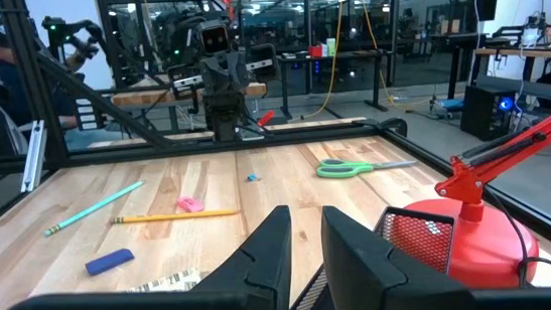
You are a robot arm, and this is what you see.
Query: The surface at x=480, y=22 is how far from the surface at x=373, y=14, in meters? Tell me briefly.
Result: The estimated distance from the surface at x=480, y=22 to the surface at x=373, y=14 is 1.342 meters.
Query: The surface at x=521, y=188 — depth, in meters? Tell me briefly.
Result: The surface at x=521, y=188 sits 2.432 meters from the camera.
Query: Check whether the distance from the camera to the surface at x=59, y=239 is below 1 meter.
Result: yes
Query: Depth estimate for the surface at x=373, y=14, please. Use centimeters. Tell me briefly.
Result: Looking through the camera, the surface at x=373, y=14 is about 432.0 centimeters away.
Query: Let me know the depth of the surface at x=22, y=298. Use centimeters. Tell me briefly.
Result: The estimated depth of the surface at x=22, y=298 from the camera is 33.7 centimeters.
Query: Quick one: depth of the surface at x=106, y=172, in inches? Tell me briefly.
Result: The camera sees the surface at x=106, y=172 at a depth of 26.4 inches.
